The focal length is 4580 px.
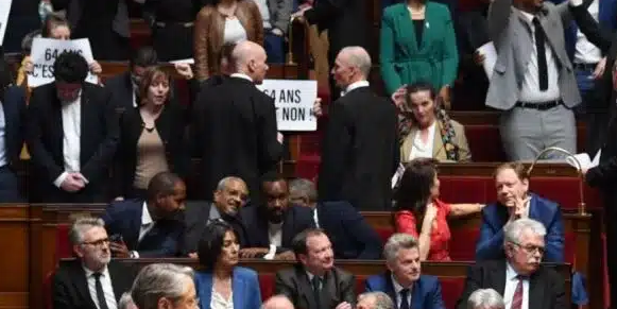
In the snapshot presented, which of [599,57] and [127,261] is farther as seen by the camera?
[599,57]

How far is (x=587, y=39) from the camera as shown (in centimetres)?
2154

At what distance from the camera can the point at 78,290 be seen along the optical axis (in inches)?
692

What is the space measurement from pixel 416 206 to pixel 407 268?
156cm

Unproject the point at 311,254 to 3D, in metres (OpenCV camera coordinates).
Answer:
(0.01, 0.38, 17.25)

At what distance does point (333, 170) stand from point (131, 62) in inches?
83.3

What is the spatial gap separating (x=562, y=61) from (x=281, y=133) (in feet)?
4.50

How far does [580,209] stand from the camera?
63.6ft

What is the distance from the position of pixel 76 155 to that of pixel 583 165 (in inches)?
87.1

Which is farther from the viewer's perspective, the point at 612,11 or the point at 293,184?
the point at 612,11

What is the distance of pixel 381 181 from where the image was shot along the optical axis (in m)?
19.2

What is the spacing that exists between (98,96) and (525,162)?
1892 mm

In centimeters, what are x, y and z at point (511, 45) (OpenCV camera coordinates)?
(92, -50, 2078)

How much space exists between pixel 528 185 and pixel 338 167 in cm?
83

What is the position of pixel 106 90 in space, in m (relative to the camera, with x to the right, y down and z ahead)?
(-0.88, -0.28, 19.97)

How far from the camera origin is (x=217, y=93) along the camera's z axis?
1917 centimetres

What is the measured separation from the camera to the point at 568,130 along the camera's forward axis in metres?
20.7

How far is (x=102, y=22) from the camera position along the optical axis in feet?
74.5

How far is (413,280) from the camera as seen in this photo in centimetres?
1734

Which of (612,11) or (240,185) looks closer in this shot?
(240,185)

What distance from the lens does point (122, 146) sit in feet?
65.2
